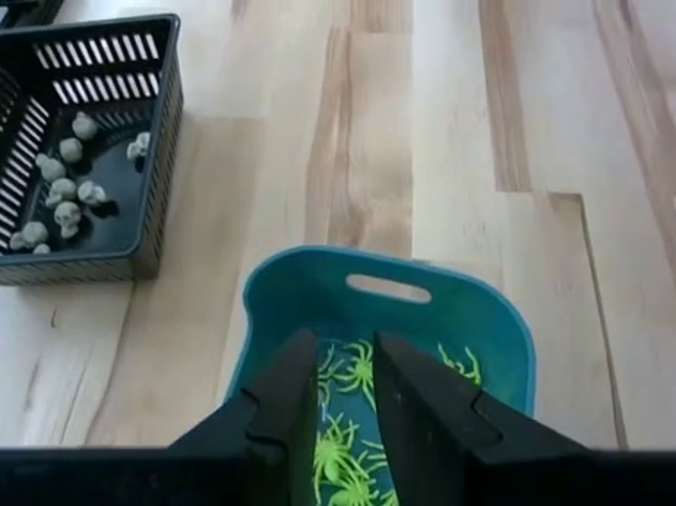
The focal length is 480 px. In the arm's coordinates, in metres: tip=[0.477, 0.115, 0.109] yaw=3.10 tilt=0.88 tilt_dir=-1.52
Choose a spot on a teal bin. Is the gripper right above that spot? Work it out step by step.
Teal bin: at (379, 278)
Spot straight below the gripper: (356, 435)
Offset right in the picture ≈ 0.013 m
Offset up in the picture ≈ 0.049 m
Picture right, in the arm's axes = (cos(yaw), sin(yaw)) = (cos(3.10), sin(3.10)) = (-0.999, 0.042)
Picture up, in the arm's axes = (-sin(yaw), cos(yaw)) = (-0.042, -0.999)
Move = offset right * picture right + offset up * picture up = 0.013 * (-0.999, 0.042) + 0.049 * (-0.042, -0.999) = (-0.015, -0.048) m
Goal = tip + move = (0.477, 0.115) + (-0.015, -0.048) = (0.462, 0.067) m
Length of the move = sqrt((-0.015)^2 + (-0.048)^2) = 0.050 m
Lined up (within 0.02 m)? 0.050 >= 0.02, so no
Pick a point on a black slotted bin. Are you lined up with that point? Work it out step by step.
Black slotted bin: at (50, 146)
Spot straight below the gripper: (356, 435)
Offset right in the picture ≈ -0.176 m
Offset up in the picture ≈ 0.173 m
Picture right, in the arm's axes = (cos(yaw), sin(yaw)) = (cos(3.10), sin(3.10)) = (-0.999, 0.042)
Picture up, in the arm's axes = (-sin(yaw), cos(yaw)) = (-0.042, -0.999)
Move = offset right * picture right + offset up * picture up = -0.176 * (-0.999, 0.042) + 0.173 * (-0.042, -0.999) = (0.169, -0.180) m
Goal = tip + move = (0.477, 0.115) + (0.169, -0.180) = (0.646, -0.065) m
Length of the move = sqrt(0.169^2 + (-0.180)^2) = 0.247 m
Lined up (within 0.02 m)? 0.247 >= 0.02, so no
